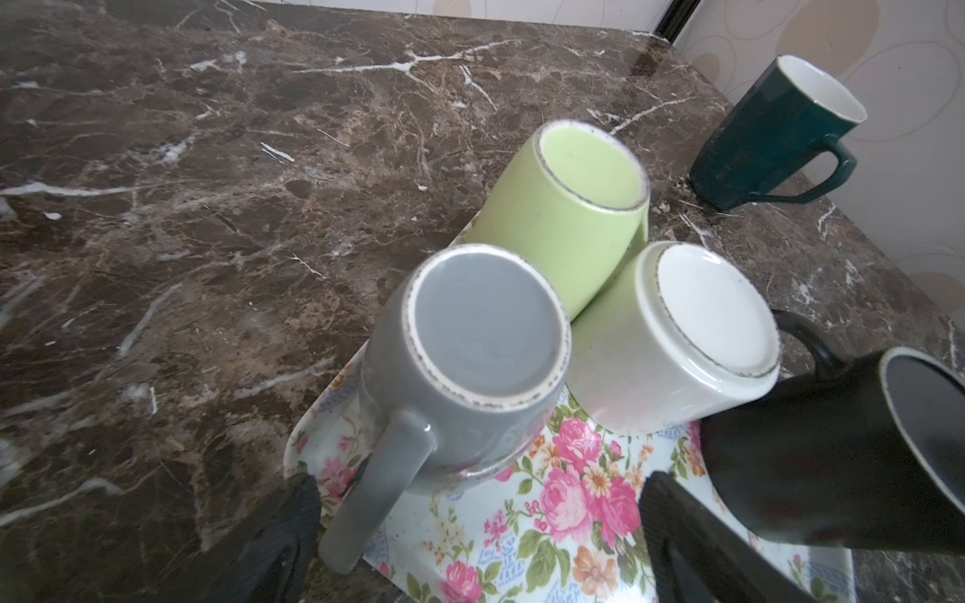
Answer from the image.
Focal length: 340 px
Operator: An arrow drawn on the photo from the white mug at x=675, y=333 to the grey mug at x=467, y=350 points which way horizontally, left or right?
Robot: left
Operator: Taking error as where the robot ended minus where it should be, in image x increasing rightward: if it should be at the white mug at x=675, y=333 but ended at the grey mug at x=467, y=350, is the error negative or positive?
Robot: negative
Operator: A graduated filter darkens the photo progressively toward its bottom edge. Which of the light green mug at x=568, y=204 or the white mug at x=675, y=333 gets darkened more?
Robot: the white mug
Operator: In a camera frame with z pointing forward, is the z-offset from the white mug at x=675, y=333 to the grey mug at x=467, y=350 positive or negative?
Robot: negative
